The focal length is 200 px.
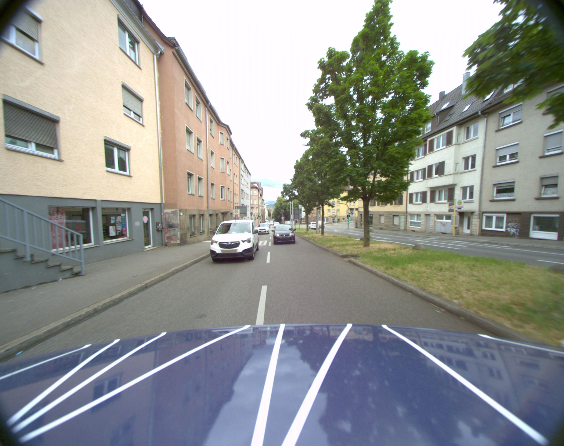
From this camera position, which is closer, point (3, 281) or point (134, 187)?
point (3, 281)

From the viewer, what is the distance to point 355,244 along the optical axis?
41.3 ft

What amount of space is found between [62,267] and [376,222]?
128 ft

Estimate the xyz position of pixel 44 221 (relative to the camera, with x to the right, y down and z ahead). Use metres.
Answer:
(-7.23, -0.12, 6.01)

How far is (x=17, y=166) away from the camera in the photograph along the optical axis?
5.39m

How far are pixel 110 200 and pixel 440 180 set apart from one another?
28.7 m

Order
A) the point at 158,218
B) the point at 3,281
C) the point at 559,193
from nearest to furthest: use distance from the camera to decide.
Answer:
the point at 3,281 → the point at 158,218 → the point at 559,193

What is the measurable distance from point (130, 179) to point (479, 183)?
27.1m

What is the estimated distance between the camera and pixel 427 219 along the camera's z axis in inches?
983

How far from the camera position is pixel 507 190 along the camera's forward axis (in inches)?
710

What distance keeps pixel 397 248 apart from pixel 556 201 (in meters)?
13.2

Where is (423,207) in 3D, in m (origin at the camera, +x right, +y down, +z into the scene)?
(17.92, -2.29, 25.33)

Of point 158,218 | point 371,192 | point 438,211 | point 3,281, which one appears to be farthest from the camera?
point 438,211

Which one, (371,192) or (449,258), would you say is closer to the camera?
(449,258)

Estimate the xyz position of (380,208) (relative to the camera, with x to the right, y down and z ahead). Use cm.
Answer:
(1741, -303, 3527)

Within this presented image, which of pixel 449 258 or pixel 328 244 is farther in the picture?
pixel 328 244

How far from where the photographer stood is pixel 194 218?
14.6 m

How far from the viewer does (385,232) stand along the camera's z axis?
28.3 m

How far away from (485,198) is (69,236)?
27.3m

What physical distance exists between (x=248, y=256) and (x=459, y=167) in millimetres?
24226

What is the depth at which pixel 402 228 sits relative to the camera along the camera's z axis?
2949 centimetres

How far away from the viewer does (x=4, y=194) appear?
16.8 feet

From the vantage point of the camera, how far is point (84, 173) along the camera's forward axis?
7.19 metres
